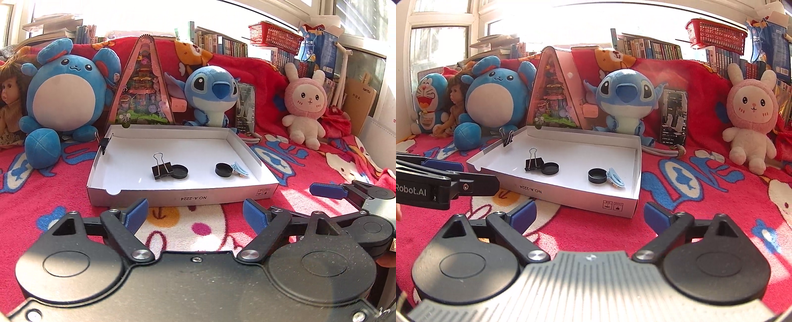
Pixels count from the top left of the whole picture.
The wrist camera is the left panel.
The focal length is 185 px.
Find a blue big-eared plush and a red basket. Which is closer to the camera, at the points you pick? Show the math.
Blue big-eared plush: pixel (213, 94), depth ≈ 43.0 cm
Red basket: pixel (275, 37), depth ≈ 54.0 cm
Depths: 43.0 < 54.0
Answer: blue big-eared plush
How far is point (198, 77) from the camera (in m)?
0.428
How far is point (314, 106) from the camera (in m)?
0.531
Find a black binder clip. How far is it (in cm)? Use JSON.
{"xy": [161, 169], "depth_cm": 30.8}
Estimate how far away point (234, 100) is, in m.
0.473
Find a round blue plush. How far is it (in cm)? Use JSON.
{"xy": [64, 92], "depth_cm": 28.9}
